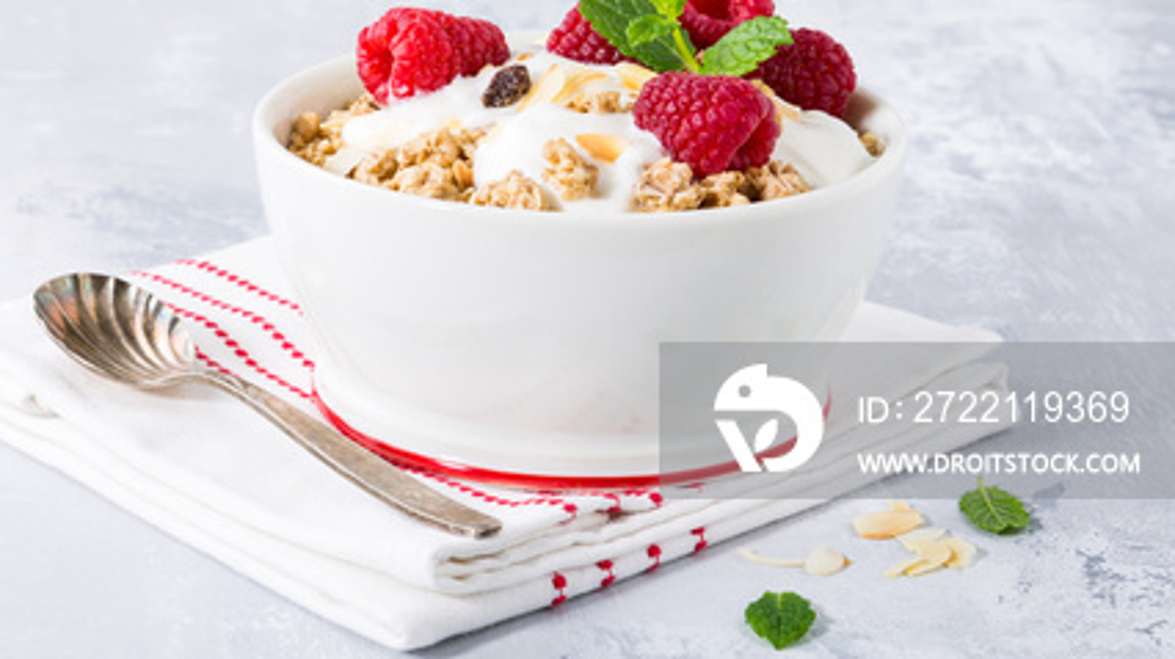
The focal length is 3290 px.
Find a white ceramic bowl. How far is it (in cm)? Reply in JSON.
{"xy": [544, 296], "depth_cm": 62.8}
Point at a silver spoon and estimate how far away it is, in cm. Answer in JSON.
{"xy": [169, 357], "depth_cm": 69.7}
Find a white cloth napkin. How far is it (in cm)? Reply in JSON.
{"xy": [304, 497], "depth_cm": 64.0}
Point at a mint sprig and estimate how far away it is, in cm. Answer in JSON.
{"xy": [663, 26], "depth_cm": 66.4}
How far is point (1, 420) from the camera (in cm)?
70.0
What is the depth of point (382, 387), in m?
0.666
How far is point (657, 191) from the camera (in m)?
0.634
